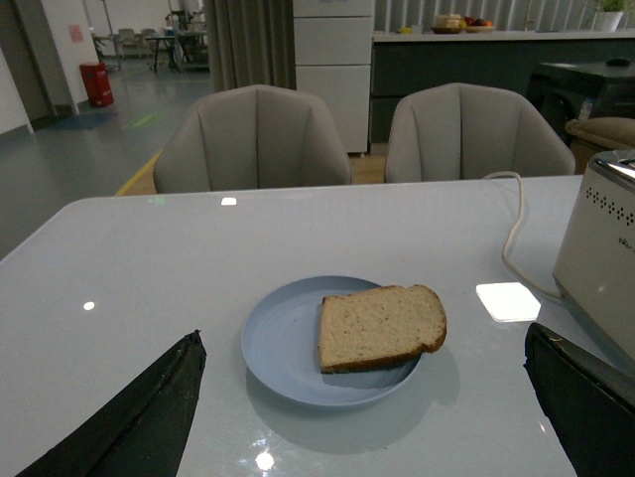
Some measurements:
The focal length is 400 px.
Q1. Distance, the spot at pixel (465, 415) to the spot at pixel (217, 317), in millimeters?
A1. Approximately 304 mm.

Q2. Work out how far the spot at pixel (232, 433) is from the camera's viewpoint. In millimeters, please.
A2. About 360 mm from the camera.

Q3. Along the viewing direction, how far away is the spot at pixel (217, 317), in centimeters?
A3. It's roughly 50.1 cm from the lens.

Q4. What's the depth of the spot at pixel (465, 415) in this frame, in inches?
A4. 14.5 in.

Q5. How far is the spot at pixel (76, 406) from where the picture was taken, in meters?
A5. The spot at pixel (76, 406) sits about 0.390 m away.

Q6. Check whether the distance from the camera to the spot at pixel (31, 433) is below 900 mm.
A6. yes

